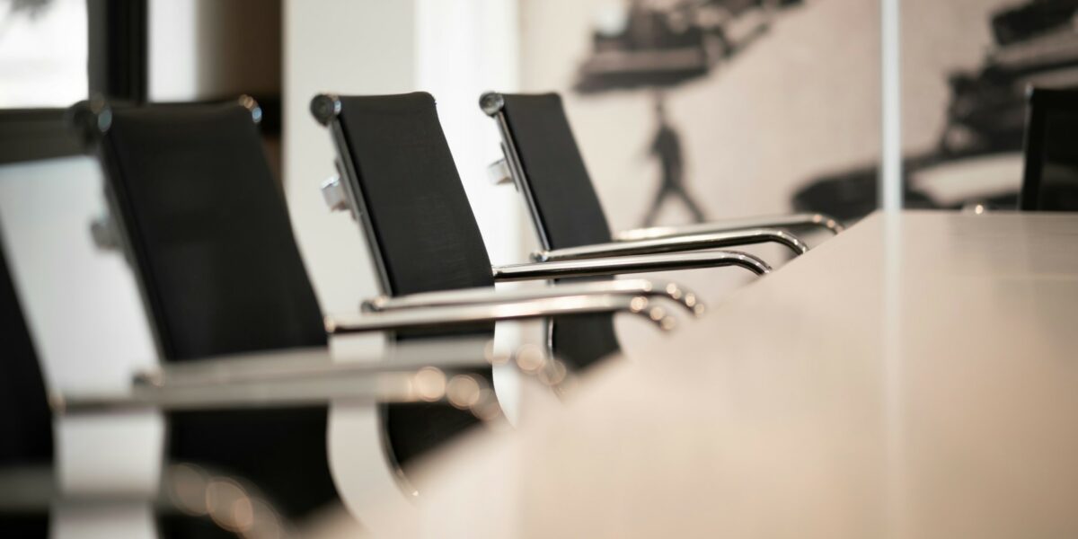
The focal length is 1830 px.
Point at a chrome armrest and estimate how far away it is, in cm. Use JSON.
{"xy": [286, 382], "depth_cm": 157.0}
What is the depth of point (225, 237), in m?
1.91
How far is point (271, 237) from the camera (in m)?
1.97
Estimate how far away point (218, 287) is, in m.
1.86
